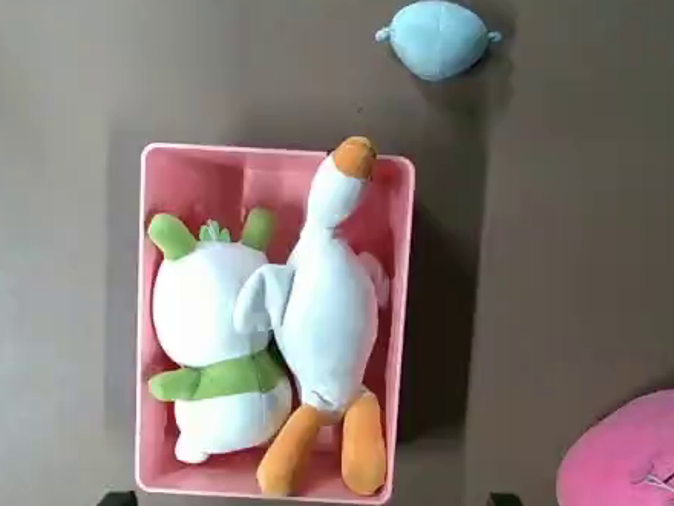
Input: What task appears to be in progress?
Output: Placing plush toys into a container
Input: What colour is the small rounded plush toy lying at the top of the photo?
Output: Light blue
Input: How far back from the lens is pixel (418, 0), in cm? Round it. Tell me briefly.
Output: The camera is separated from pixel (418, 0) by 61 cm.
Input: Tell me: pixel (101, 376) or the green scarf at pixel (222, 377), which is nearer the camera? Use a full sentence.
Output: Between pixel (101, 376) and the green scarf at pixel (222, 377), the one more in the foreground is the green scarf at pixel (222, 377).
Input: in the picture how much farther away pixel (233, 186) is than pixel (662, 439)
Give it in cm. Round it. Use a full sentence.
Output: The camera's distance to pixel (233, 186) is greater than its distance to pixel (662, 439) by 10 cm.
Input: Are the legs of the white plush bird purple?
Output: No, the legs of the white plush bird are orange.
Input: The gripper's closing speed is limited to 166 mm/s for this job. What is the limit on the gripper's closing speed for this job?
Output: The gripper's closing speed is limited to 166 mm/s.
